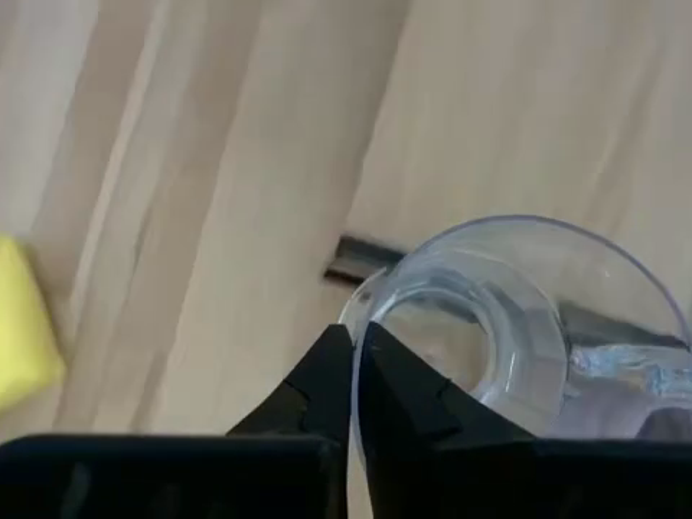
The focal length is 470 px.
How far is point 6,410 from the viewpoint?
0.358m

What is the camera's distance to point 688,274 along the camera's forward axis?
27.1 centimetres

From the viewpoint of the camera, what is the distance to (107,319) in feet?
1.228

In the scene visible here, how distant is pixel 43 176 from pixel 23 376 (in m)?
0.168

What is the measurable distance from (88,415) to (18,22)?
348 millimetres

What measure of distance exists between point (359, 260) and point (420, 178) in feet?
0.188

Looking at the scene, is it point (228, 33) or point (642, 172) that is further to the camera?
point (228, 33)

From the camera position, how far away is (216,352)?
38.2 centimetres

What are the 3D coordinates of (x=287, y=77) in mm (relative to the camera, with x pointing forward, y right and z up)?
(410, -52, 161)

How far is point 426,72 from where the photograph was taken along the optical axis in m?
0.267

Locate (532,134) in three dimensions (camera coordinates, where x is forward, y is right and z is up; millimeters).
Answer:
(270, 104, 70)

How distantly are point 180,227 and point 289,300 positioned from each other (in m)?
0.111

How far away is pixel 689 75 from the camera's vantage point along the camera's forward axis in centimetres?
28.3

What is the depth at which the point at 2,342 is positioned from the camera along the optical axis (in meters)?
0.329

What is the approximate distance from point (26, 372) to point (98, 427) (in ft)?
0.243

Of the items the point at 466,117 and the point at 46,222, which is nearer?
the point at 466,117

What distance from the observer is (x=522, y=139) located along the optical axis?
269mm

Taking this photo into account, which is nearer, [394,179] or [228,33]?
[394,179]

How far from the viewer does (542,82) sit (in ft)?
0.900

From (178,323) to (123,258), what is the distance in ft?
0.237

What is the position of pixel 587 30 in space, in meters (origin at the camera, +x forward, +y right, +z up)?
(0.281, 0.139, 0.132)
